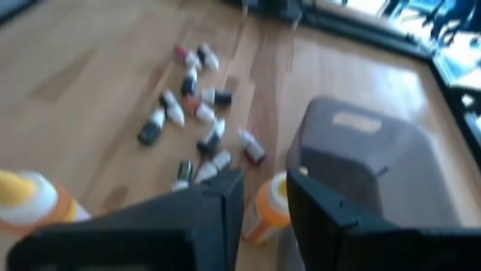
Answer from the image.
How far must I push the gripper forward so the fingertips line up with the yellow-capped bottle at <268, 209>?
4.7 centimetres.
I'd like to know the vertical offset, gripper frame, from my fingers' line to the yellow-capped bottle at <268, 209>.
5.4 centimetres down.
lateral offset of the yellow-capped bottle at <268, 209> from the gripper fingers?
0.6 centimetres to the right.
